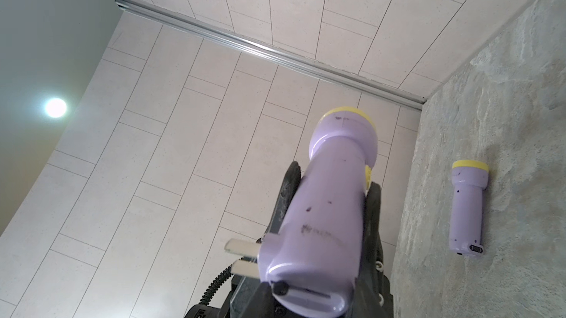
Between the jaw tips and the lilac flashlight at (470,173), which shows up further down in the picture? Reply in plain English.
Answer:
In the picture, the jaw tips appear further down.
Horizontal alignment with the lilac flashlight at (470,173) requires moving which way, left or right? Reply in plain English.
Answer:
I'd say right.
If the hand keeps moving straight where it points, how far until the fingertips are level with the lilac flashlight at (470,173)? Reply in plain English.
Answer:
Around 25.0 cm to go.
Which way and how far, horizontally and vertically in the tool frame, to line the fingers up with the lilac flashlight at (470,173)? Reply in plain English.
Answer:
You'd move 22.7 cm right and 11.1 cm down.
